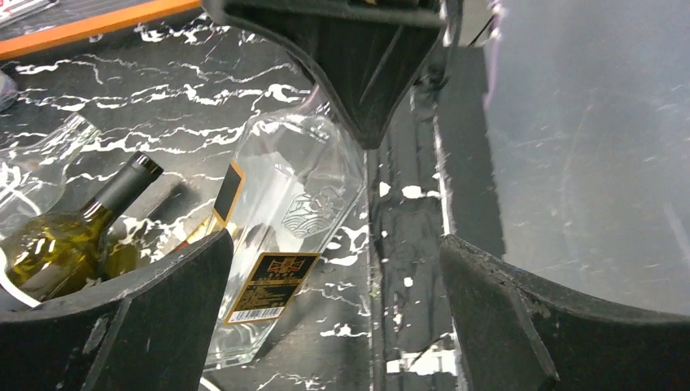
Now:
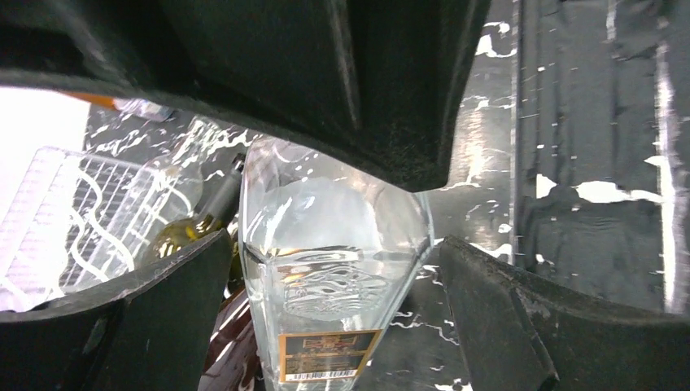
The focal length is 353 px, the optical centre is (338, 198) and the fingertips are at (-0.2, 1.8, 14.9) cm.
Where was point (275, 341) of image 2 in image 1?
[250, 263]
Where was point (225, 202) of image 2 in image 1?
[119, 195]
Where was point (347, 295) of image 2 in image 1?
[319, 213]
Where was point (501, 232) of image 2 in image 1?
[361, 218]
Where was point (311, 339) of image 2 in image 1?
[277, 260]
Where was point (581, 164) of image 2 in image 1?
[403, 176]
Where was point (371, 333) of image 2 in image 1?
[313, 257]
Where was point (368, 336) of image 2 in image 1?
[310, 260]
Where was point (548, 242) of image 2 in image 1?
[388, 223]
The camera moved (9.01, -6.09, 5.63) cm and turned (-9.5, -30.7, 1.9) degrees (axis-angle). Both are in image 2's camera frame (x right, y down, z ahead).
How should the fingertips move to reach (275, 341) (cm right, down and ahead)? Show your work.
In image 1: (250, 263)
Lens distortion: small
Without the rotation = (250, 263) rotated by (9.5, 30.7, -1.9) degrees = (445, 202)
Parallax in x = 445 - 275 = 170 px
Pixels from centre = 445 - 338 = 107 px
Depth = (focal length × move right - pixels from centre × move ahead) / parallax = (353 × 9.01 - 107 × 5.63) / 170 = (3180.53 - 602.41) / 170 = 2578.12 / 170 = 15.2 cm
Right of the camera = (x - centre x) × depth / focal length = (275 - 338) × 15.2 / 353 = -2.7 cm
Down from the camera = (y - centre y) × depth / focal length = (341 - 198) × 15.2 / 353 = 6.2 cm
From the fingertips = (right, down, depth) - fingertips = (-2.7, 6.2, 15.2) - (-0.2, 1.8, 14.9) = (-2.5, 4.4, 0.3) cm
Between the fingers? no
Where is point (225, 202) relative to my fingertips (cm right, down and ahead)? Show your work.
In image 1: (119, 195)
Lens distortion: small
Without the rotation = (119, 195) rotated by (9.5, 30.7, -1.9) degrees = (329, 143)
Parallax in x = 329 - 225 = 104 px
Pixels from centre = 329 - 338 = -9 px
Depth = (focal length × move right - pixels from centre × move ahead) / parallax = (353 × 9.01 - (-9) × 5.63) / 104 = (3180.53 - (-50.67)) / 104 = 3231.2 / 104 = 31.1 cm
Right of the camera = (x - centre x) × depth / focal length = (225 - 338) × 31.1 / 353 = -10.0 cm
Down from the camera = (y - centre y) × depth / focal length = (202 - 198) × 31.1 / 353 = 0.4 cm
From the fingertips = (right, down, depth) - fingertips = (-10.0, 0.4, 31.1) - (-0.2, 1.8, 14.9) = (-9.8, -1.4, 16.2) cm
Between the fingers? no
